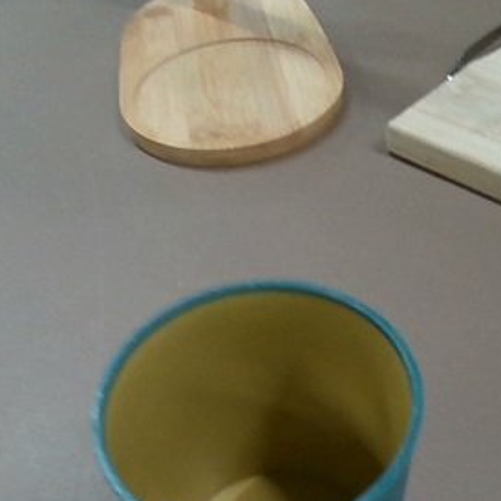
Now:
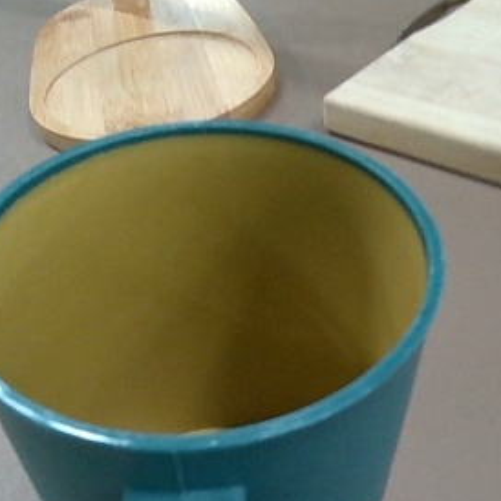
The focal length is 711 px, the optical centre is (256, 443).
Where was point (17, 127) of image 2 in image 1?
[109, 124]
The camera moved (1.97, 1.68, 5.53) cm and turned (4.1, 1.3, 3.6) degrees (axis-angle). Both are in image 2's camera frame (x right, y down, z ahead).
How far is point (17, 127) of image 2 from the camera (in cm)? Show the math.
In image 1: (109, 124)
Lens distortion: small
Corrected for the turn = (109, 124) rotated by (-4.1, -1.3, -3.6) degrees = (79, 192)
Shift in y = 192 - 127 = 65 px
Pixels from centre = 192 - 443 = -251 px
Depth = (focal length · move down - pixels from centre · move ahead) / shift = (711 · 1.68 - (-251) · 5.53) / 65 = (1194.48 - (-1388.03)) / 65 = 2582.51 / 65 = 39.7 cm
